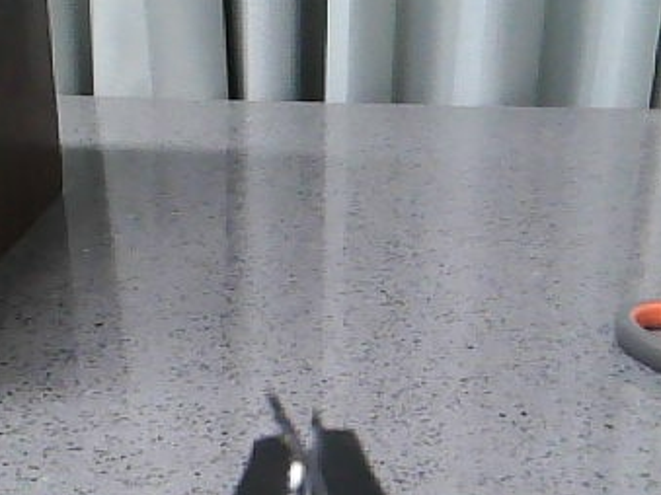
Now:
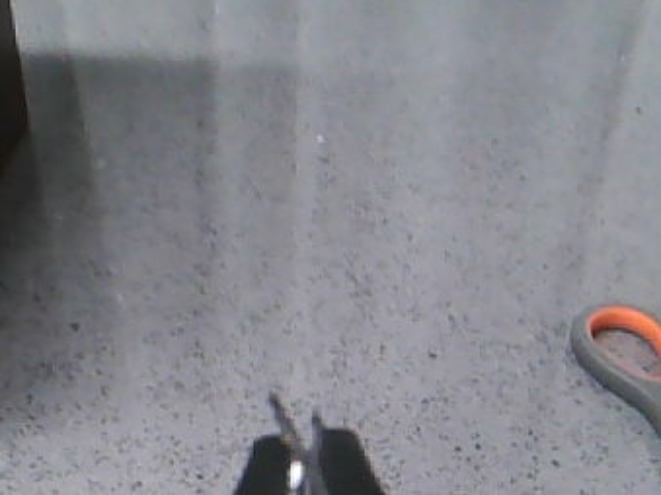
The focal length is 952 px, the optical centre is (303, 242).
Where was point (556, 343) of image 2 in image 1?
[601, 339]
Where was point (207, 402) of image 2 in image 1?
[233, 378]
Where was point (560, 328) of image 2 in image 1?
[603, 328]
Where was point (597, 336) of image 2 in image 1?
[643, 327]
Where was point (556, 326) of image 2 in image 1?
[599, 326]
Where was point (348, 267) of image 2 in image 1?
[379, 285]
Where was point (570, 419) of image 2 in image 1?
[621, 394]
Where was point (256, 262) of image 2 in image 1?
[285, 281]
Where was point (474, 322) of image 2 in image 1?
[512, 323]
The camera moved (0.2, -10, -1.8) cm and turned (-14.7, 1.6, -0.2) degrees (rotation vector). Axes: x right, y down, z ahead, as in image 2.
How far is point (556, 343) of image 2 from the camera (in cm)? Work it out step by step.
In image 1: (601, 339)
Lens distortion: small
With the camera's turn undone = (601, 339) rotated by (14.7, -1.6, 0.2) degrees = (574, 94)
Shift in y = 94 - 343 = -249 px
Pixels from centre = 94 - 242 = -148 px
Depth = (focal length * move down - pixels from centre * move ahead) / shift = (952 * (-10) - (-148) * (-1.8)) / (-249) = (-9520 - 266.4) / (-249) = -9786.4 / (-249) = 39.3 cm
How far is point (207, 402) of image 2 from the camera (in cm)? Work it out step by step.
In image 1: (233, 378)
Lens distortion: small
With the camera's turn undone = (233, 378) rotated by (14.7, -1.6, 0.2) degrees = (206, 132)
Shift in y = 132 - 402 = -270 px
Pixels from centre = 132 - 242 = -110 px
Depth = (focal length * move down - pixels from centre * move ahead) / shift = (952 * (-10) - (-110) * (-1.8)) / (-270) = (-9520 - 198) / (-270) = -9718 / (-270) = 36.0 cm
